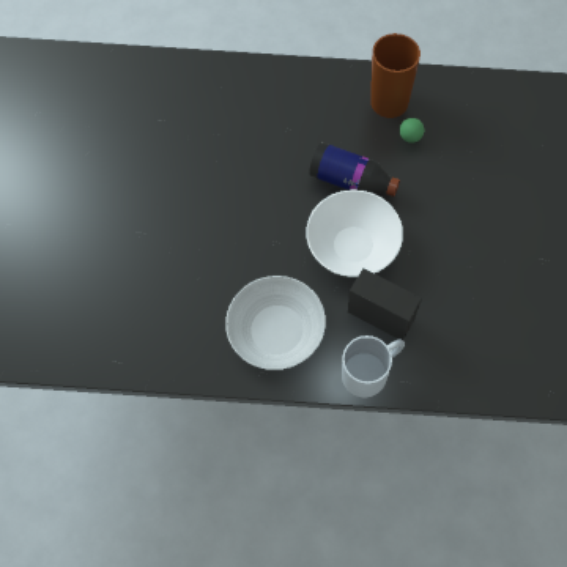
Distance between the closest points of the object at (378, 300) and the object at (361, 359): 0.7 inches
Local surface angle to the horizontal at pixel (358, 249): 0 degrees
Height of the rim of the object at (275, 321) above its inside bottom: 1.5 inches
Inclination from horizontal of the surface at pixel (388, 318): 89 degrees
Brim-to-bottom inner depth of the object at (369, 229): 1.8 inches
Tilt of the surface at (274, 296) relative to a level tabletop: 45 degrees
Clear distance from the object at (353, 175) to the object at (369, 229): 0.4 inches
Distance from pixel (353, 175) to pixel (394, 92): 6.6 inches
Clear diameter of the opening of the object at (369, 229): 5.9 inches
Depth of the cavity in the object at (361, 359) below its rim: 3.1 inches
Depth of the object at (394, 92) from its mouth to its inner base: 5.1 inches
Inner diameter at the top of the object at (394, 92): 2.9 inches
